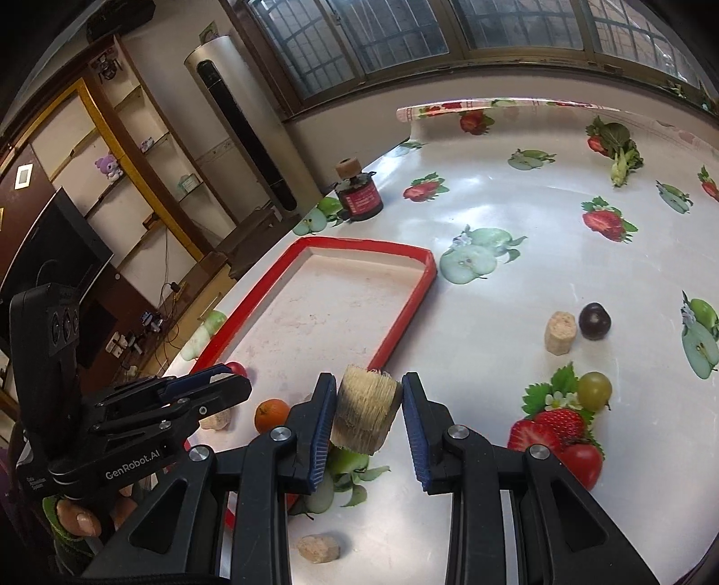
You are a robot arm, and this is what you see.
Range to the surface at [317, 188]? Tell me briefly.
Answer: Seen from the camera, the surface at [317, 188] lies at a depth of 199.8cm.
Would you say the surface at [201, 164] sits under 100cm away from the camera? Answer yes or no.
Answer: No.
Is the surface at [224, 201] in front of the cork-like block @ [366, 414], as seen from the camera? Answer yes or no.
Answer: No.
